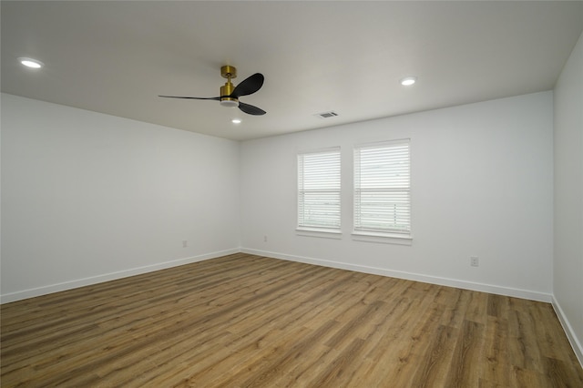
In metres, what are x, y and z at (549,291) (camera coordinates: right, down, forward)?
(3.11, 1.17, 3.42)

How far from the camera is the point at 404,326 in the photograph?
2820 millimetres

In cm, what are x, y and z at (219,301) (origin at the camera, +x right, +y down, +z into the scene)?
(-88, 133, 352)

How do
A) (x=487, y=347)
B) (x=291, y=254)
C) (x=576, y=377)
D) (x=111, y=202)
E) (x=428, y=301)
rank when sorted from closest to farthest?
(x=576, y=377) < (x=487, y=347) < (x=428, y=301) < (x=111, y=202) < (x=291, y=254)

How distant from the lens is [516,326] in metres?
2.81

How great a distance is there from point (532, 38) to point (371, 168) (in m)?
2.76

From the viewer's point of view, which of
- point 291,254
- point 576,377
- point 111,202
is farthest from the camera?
point 291,254

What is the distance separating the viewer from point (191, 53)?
98.7 inches

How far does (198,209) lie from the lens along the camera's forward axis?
5758mm

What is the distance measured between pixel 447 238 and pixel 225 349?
3.32 m

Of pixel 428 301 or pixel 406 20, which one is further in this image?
pixel 428 301

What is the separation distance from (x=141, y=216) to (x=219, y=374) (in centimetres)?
357

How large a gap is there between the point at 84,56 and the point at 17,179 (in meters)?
2.20

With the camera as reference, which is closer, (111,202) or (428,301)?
(428,301)

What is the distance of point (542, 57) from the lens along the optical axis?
2.61 metres

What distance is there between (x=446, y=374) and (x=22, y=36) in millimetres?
4137

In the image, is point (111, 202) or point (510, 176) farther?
point (111, 202)

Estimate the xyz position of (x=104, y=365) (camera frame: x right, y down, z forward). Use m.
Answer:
(-1.44, 1.32, 2.19)

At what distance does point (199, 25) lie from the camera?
2113mm

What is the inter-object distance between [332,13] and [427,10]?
2.13 feet

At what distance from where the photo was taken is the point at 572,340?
2414 mm

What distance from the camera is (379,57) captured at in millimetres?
2621

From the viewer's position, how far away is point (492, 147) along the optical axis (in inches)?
148
